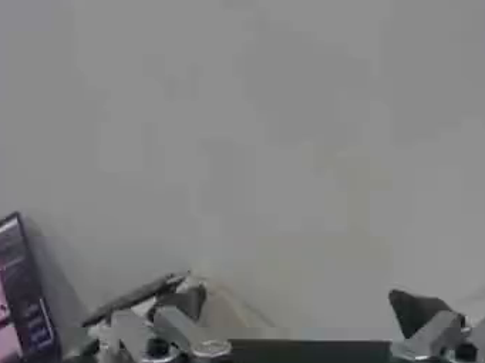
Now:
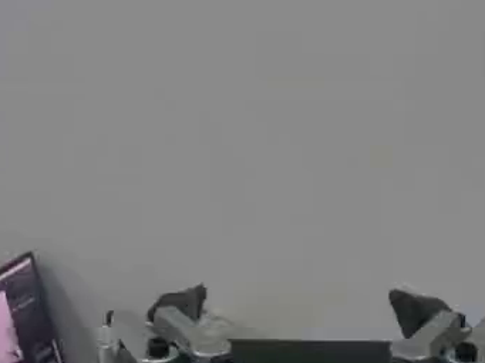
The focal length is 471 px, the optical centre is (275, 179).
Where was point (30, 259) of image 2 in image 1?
[17, 220]
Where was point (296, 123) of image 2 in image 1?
[279, 91]
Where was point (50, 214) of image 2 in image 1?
[36, 176]
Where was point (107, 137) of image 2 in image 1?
[93, 101]
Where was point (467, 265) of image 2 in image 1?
[438, 232]
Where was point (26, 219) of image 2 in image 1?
[12, 181]
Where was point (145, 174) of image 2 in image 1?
[131, 138]
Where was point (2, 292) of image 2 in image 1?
out of view
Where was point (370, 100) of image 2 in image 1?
[351, 70]
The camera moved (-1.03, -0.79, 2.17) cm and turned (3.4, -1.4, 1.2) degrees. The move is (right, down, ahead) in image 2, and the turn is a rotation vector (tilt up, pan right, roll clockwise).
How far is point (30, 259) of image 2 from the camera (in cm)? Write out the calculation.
In image 1: (17, 220)
Lens distortion: small
Corrected for the turn = (17, 220) rotated by (-3.4, 1.4, -1.2) degrees = (31, 253)
Disparity in y = 253 - 259 = -6 px, too small to triangulate
Depth by eye ≈ 75.8 cm
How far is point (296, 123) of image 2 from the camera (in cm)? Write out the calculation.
In image 1: (279, 91)
Lens distortion: small
Corrected for the turn = (279, 91) rotated by (-3.4, 1.4, -1.2) degrees = (289, 119)
Disparity in x = 289 - 296 = -7 px, too small to triangulate
Depth by eye ≈ 67.2 cm
